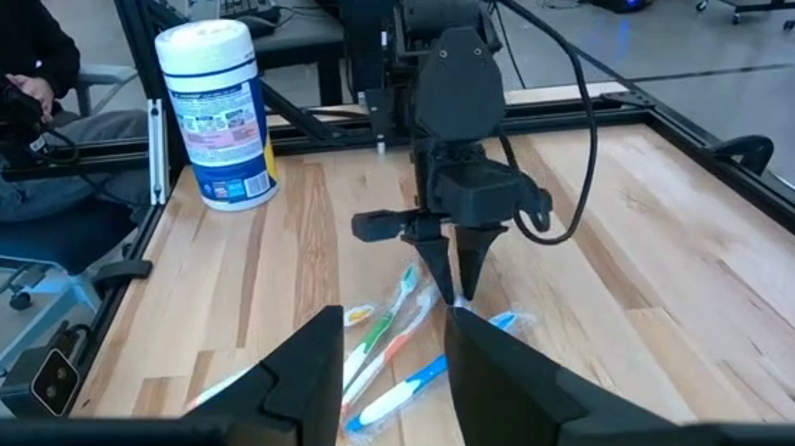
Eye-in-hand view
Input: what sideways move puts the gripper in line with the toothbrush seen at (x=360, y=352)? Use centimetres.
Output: Left: 0.2 cm
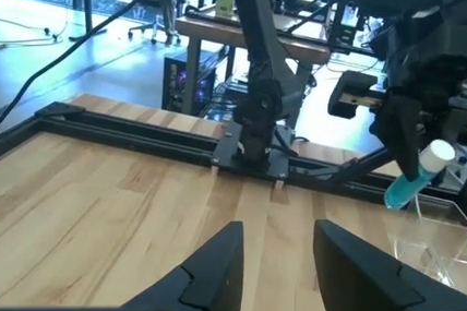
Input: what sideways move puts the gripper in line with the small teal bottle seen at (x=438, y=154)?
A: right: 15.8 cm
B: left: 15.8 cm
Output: A
